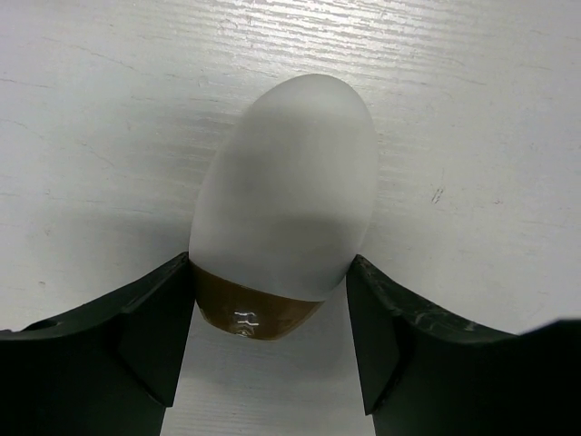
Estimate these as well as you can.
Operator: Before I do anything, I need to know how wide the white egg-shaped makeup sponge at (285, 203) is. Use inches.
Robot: About 2.5in.
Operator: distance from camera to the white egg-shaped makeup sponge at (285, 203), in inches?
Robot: About 5.4in.
